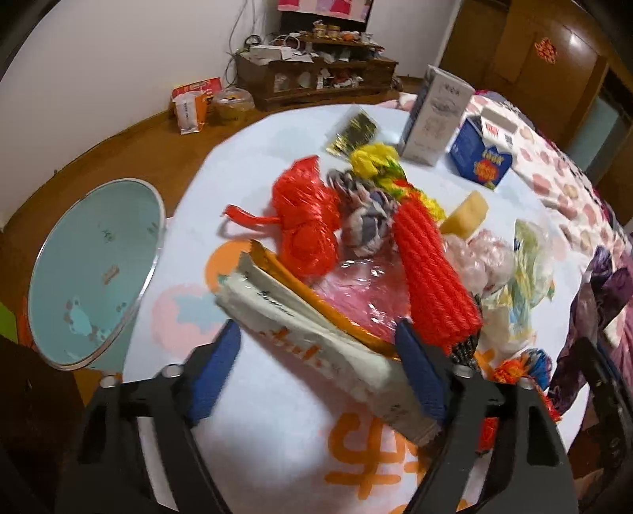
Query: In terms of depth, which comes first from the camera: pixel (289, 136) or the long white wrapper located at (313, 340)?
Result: long white wrapper located at (313, 340)
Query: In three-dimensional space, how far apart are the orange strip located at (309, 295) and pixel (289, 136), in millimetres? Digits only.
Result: 214
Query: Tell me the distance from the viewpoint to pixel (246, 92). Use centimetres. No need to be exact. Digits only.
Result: 127
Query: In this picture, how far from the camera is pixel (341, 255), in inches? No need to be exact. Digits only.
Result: 7
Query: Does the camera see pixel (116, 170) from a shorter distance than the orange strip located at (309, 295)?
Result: no
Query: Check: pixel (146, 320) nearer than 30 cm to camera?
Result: yes
